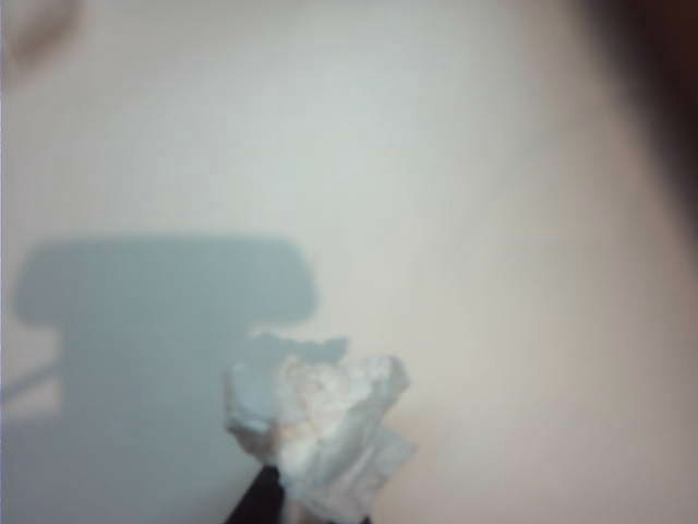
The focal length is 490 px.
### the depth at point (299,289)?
0.142 m

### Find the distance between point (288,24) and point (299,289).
0.077 m

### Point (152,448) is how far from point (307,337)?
0.053 m

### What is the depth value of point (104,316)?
0.143 m

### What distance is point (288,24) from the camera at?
0.144 m

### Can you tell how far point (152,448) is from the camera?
0.141 m

